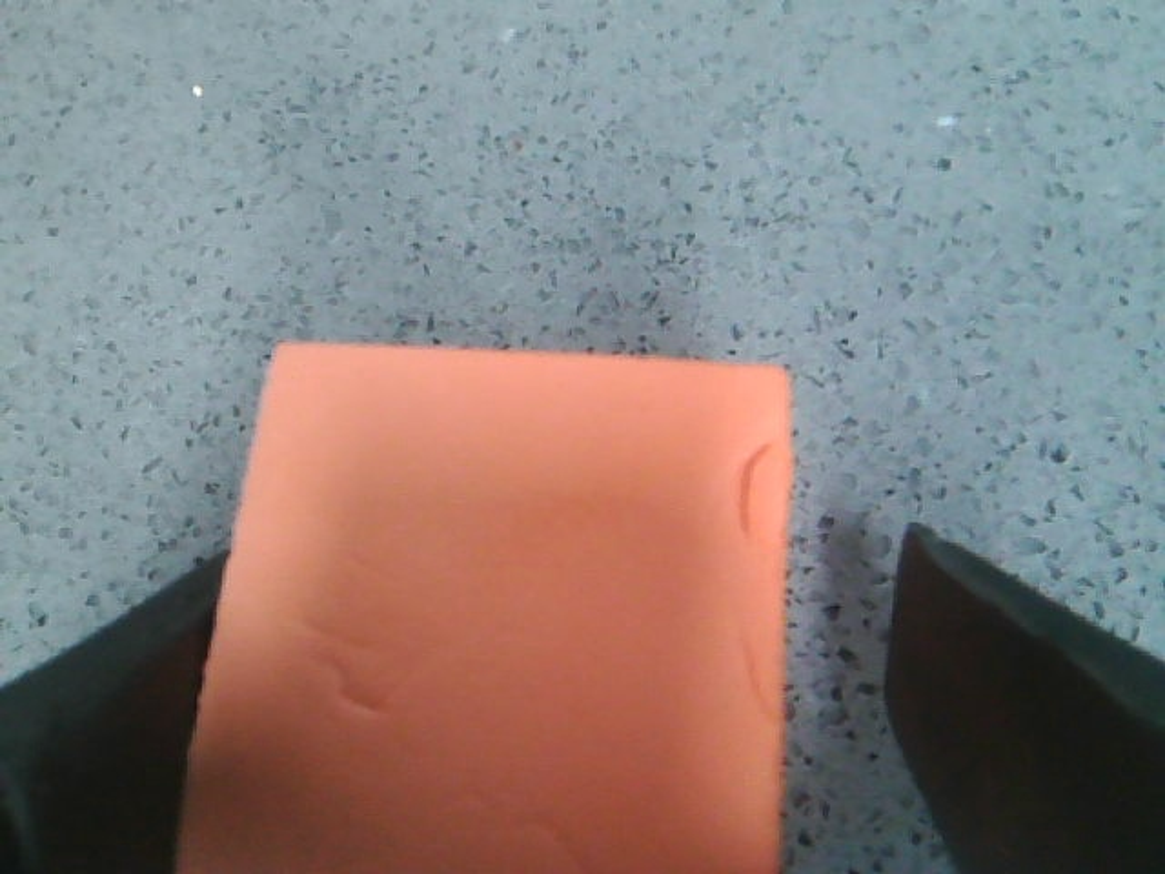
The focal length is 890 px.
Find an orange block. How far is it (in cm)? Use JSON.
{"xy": [499, 647], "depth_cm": 9.2}
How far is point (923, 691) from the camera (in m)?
0.103
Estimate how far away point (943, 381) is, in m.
0.153
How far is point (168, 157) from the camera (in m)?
0.191
